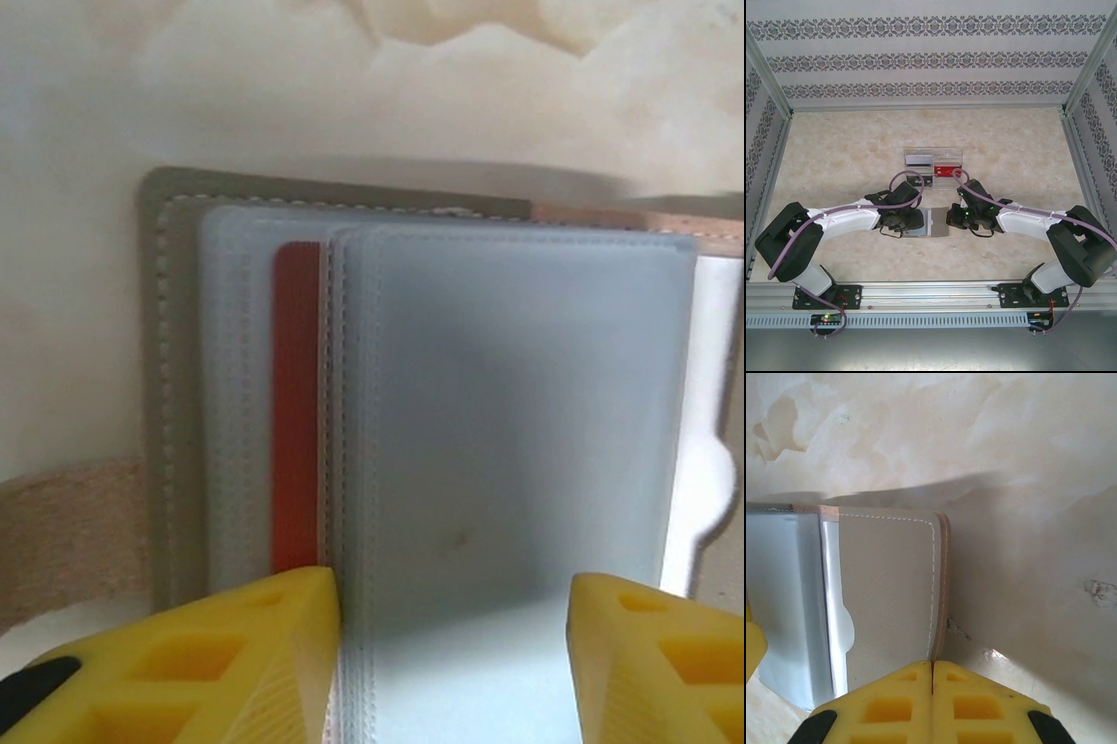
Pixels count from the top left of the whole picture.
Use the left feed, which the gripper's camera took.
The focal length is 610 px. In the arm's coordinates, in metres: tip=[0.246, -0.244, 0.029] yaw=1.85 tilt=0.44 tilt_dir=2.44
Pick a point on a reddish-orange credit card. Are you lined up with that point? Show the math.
Reddish-orange credit card: pixel (294, 403)
Spot straight below the gripper: (449, 593)
Error right in the image ~ -0.021 m
Error up in the image ~ 0.031 m
Image right, in the arm's axes = (cos(yaw), sin(yaw)) = (cos(1.85), sin(1.85)) = (-0.276, 0.961)
Image up, in the arm's axes = (-sin(yaw), cos(yaw)) = (-0.961, -0.276)
Move = error right * image right + error up * image up = -0.021 * (-0.276, 0.961) + 0.031 * (-0.961, -0.276) = (-0.024, -0.029) m
Goal = tip + move = (0.246, -0.244) + (-0.024, -0.029) = (0.222, -0.273) m
Length of the move = sqrt((-0.024)**2 + (-0.029)**2) = 0.038 m
Lined up (within 0.02 m)? 0.038 >= 0.02, so no
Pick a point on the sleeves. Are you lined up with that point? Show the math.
Sleeves: pixel (504, 420)
Spot straight below the gripper: (449, 593)
Error right in the image ~ 0.009 m
Error up in the image ~ 0.027 m
Image right, in the arm's axes = (cos(yaw), sin(yaw)) = (cos(1.85), sin(1.85)) = (-0.276, 0.961)
Image up, in the arm's axes = (-sin(yaw), cos(yaw)) = (-0.961, -0.276)
Move = error right * image right + error up * image up = 0.009 * (-0.276, 0.961) + 0.027 * (-0.961, -0.276) = (-0.028, 0.001) m
Goal = tip + move = (0.246, -0.244) + (-0.028, 0.001) = (0.218, -0.243) m
Length of the move = sqrt((-0.028)**2 + 0.001**2) = 0.028 m
Lined up (within 0.02 m)? 0.028 >= 0.02, so no
